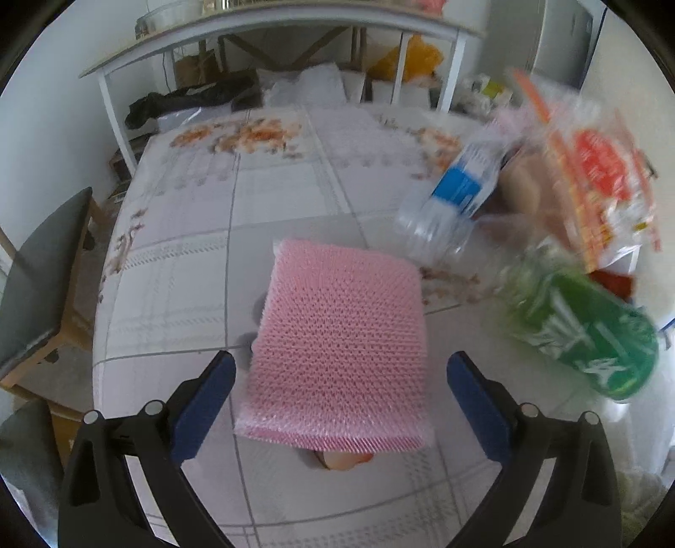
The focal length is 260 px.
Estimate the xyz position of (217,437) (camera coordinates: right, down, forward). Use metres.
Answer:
(-0.061, 0.078, 0.106)

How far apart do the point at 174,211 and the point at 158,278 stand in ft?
0.27

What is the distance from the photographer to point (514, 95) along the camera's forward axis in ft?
3.56

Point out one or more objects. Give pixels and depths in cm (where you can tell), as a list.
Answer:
- loose pink net (338, 350)
- tabletop (291, 194): 22.1 cm

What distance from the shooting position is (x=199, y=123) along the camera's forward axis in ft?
1.18

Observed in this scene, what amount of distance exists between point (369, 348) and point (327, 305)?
0.03 metres

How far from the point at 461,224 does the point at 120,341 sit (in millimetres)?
226

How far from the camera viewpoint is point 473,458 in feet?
0.34

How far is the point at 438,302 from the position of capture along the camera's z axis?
16.3cm

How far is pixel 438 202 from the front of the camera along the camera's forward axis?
0.14 metres

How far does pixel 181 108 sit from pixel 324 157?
805mm

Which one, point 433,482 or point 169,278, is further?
point 169,278

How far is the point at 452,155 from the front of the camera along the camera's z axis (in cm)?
29.6

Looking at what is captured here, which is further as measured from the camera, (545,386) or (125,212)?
(125,212)

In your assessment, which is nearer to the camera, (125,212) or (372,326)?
(372,326)

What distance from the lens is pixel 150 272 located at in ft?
0.53

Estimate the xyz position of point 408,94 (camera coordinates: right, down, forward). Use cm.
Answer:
(42.4, -113.4, 120.5)

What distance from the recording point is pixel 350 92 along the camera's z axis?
1.03 metres
